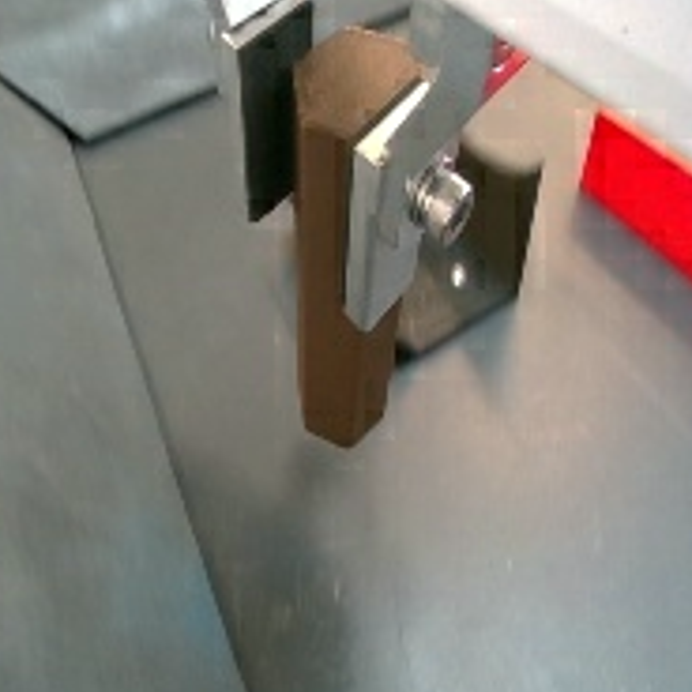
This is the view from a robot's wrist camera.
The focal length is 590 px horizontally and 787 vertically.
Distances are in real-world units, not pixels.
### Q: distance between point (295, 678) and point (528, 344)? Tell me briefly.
It's about 198 mm.

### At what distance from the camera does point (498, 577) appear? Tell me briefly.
About 284 mm from the camera.

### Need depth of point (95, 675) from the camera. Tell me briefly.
It's about 205 mm away.

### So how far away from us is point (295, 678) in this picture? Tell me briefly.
I'd estimate 261 mm.

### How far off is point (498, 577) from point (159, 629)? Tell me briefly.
Approximately 156 mm.

